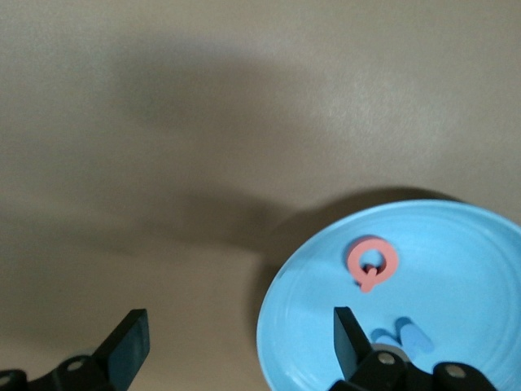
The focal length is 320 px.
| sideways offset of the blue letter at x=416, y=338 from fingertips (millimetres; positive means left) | -120 |
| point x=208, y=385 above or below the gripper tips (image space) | below |
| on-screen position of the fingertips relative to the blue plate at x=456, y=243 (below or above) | below |
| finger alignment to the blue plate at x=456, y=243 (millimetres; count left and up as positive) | (-137, 24) |
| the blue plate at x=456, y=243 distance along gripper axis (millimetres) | 41 |
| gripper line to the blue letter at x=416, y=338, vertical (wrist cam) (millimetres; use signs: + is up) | -46 |
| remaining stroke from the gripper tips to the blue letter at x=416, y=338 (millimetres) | 50 |
